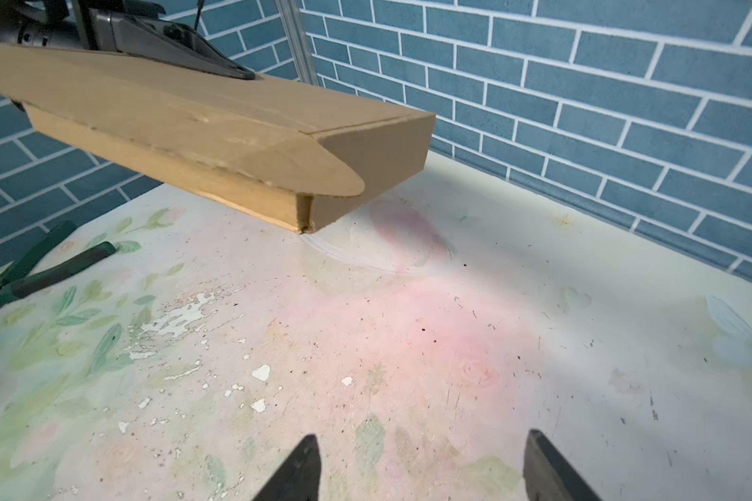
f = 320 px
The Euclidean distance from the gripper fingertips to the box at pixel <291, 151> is 10cm.
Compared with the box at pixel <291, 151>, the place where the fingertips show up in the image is lower.
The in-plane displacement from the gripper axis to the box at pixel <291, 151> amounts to 4cm to the left and 7cm up.
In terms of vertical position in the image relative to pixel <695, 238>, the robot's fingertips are further down.
